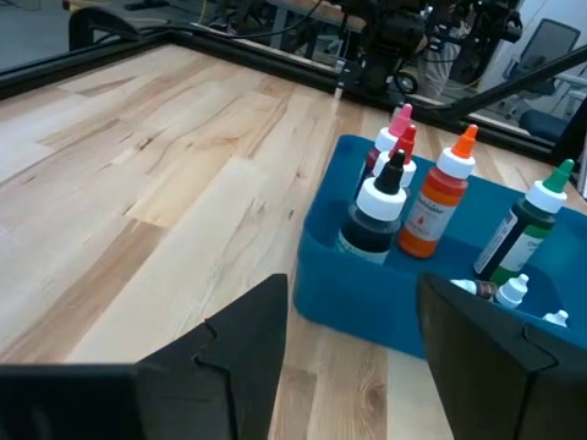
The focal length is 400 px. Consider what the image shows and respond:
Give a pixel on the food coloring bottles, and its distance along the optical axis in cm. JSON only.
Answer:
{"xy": [432, 209], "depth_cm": 32.2}

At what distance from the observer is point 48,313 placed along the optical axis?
230mm

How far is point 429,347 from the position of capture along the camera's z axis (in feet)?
0.305

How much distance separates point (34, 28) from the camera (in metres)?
2.936

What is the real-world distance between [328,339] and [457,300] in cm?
18.7

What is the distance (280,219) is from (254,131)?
182 mm

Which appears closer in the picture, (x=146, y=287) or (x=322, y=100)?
(x=146, y=287)

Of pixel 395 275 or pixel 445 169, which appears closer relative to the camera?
pixel 395 275

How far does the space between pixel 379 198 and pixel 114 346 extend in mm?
170

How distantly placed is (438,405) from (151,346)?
0.175m

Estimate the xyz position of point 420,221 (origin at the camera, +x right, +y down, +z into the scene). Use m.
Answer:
(0.109, 0.002, 0.333)

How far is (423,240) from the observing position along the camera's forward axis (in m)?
0.338

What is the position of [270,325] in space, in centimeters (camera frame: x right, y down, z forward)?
(-0.5, 2.2, 8.4)

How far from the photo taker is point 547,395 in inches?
2.01

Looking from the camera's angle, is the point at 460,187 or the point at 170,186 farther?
the point at 170,186

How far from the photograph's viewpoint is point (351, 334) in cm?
26.4

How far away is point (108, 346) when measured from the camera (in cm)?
22.1

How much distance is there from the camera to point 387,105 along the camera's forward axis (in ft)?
2.258
